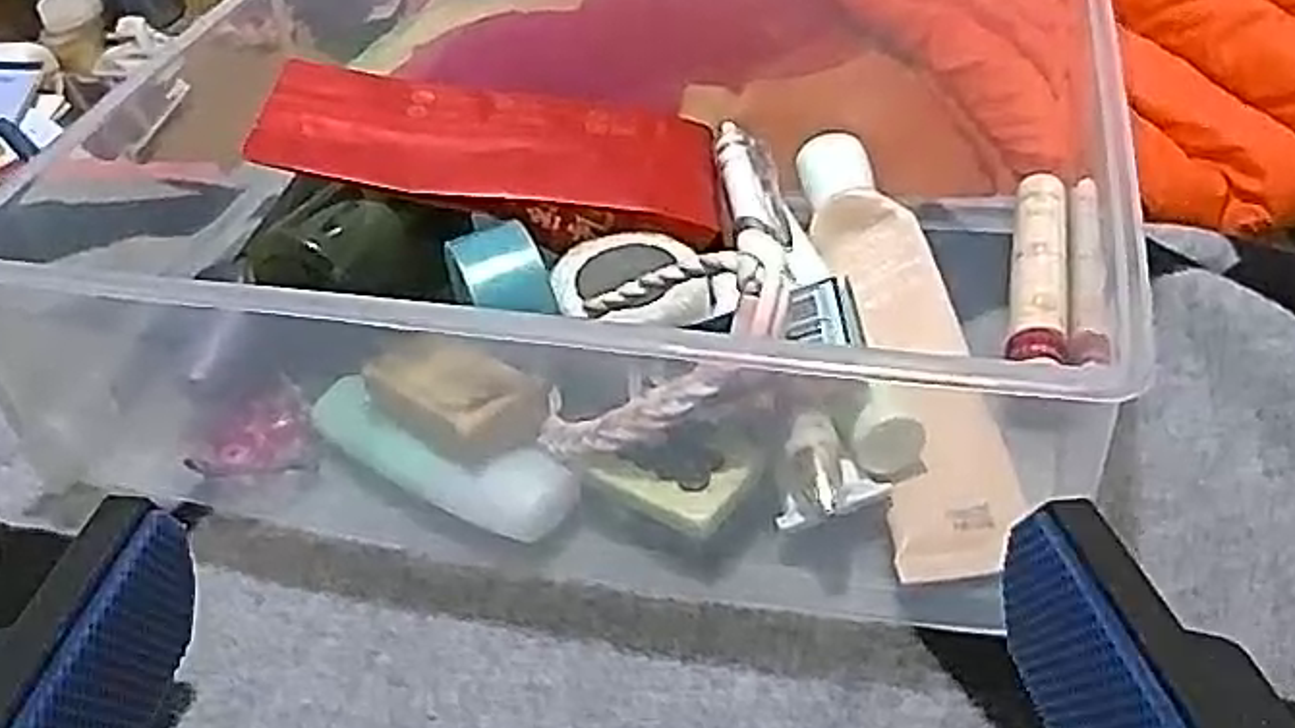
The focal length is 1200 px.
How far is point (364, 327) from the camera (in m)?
0.216
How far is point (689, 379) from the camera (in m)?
0.198
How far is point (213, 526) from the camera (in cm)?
27.5
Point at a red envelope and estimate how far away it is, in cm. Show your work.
Location: (489, 145)
Opposite edges: (260, 109), (713, 177)
Size in the image = sqrt((713 - 260)^2 + (177 - 109)^2) = 458 px
True size ≈ 12.6 cm
Depth = focal length * true size / size in the image = 1200 * 12.6 / 458 = 33.0 cm
